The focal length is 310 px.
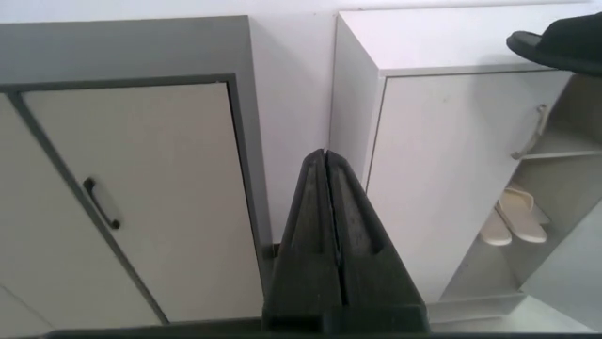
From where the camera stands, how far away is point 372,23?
50.4 cm

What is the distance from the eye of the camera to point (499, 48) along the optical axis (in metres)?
0.396

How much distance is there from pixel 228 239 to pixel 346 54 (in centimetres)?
36.9

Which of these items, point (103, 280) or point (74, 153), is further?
point (103, 280)

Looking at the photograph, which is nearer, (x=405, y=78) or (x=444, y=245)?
(x=405, y=78)

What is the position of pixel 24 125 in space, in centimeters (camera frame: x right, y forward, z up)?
(-33.2, 37.2, 5.7)

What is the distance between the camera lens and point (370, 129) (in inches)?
15.70

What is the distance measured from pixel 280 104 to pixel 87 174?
0.383 m

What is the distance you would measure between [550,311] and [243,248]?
93.3 cm

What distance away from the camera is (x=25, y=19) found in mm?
528

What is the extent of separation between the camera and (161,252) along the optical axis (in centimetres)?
55.7

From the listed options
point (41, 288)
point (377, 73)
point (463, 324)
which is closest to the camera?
point (377, 73)

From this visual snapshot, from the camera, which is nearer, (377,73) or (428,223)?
(377,73)

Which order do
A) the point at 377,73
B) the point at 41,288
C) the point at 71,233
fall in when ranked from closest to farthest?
the point at 377,73 → the point at 71,233 → the point at 41,288

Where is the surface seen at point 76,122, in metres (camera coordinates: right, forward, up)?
(-0.270, 0.373, 0.061)

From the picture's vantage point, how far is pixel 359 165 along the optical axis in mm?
465

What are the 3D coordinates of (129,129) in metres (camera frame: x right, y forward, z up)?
(-0.211, 0.381, 0.054)

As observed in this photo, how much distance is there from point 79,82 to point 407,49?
1.272 ft

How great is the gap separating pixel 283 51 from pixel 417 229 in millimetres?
416

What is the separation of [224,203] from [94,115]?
20.3cm

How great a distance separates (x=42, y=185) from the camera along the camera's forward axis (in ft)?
1.431

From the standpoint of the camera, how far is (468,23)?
0.499 metres

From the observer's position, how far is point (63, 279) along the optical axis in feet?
1.977
